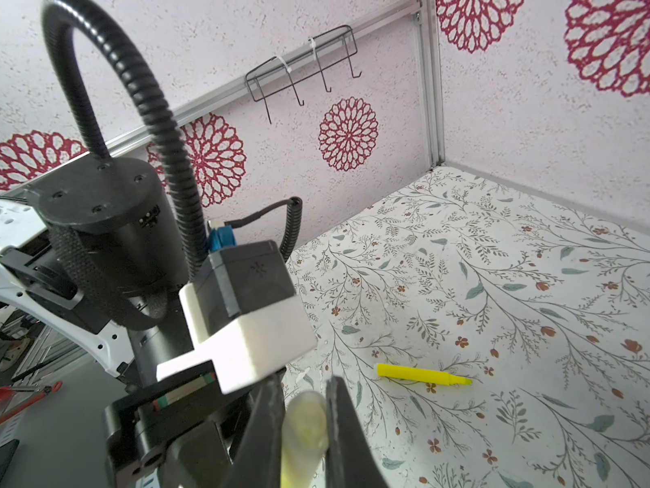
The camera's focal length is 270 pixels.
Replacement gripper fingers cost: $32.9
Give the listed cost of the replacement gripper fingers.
$32.9
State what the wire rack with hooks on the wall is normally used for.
It is normally used for hanging things up.
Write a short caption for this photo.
Robot gripper above a floral-patterned surface
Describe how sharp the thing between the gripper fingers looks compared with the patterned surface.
It looks blurry, while the patterned surface is fairly clear.
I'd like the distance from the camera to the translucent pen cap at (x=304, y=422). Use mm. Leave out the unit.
72
